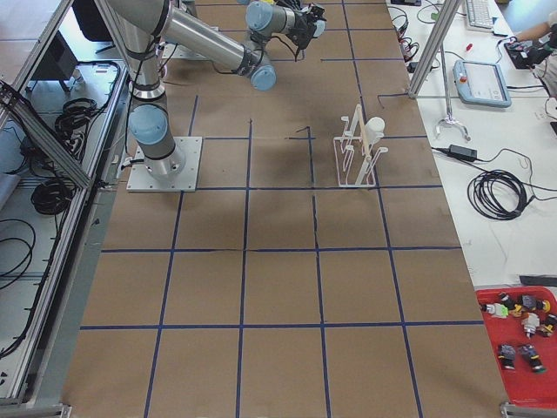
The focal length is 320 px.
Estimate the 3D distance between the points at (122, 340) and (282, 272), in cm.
50.6
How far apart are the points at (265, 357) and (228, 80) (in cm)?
115.7
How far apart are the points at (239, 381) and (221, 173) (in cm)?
69.8
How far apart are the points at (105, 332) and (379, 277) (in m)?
0.839
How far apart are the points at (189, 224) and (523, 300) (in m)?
1.111
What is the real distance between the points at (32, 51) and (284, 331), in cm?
173.5
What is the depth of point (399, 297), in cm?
97.9
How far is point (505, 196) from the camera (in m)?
1.234
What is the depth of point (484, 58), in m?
1.640
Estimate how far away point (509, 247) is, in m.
1.130
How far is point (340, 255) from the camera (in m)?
1.050
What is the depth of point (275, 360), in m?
0.900
